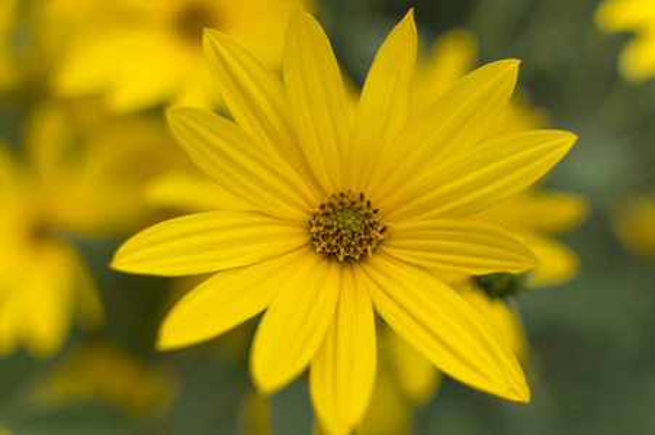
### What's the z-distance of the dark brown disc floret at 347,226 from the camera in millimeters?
about 234 millimeters

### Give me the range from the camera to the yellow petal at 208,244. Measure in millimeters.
about 214 millimeters

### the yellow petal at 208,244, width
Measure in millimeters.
about 11 millimeters

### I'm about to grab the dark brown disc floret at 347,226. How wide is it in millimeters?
about 13 millimeters

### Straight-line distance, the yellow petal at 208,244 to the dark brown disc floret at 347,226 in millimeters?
about 33 millimeters

